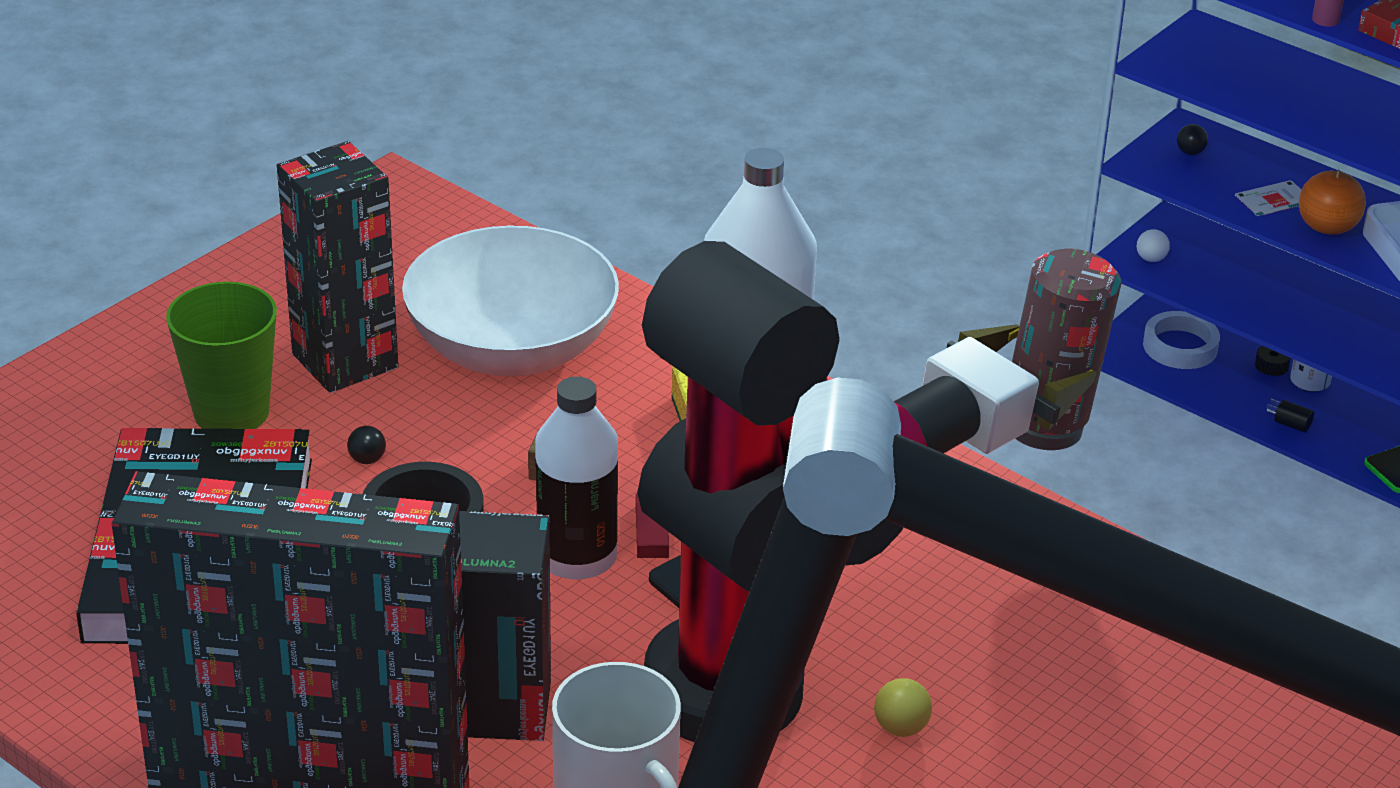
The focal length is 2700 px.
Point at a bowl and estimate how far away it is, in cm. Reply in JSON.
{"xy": [510, 298], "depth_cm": 241.5}
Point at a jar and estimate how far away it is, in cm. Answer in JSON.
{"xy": [1066, 334], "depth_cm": 207.3}
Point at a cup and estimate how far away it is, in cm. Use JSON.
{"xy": [225, 352], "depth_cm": 219.8}
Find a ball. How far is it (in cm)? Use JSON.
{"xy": [903, 707], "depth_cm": 197.4}
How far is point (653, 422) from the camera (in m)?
2.29
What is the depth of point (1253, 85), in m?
3.34
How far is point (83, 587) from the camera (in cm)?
206.2
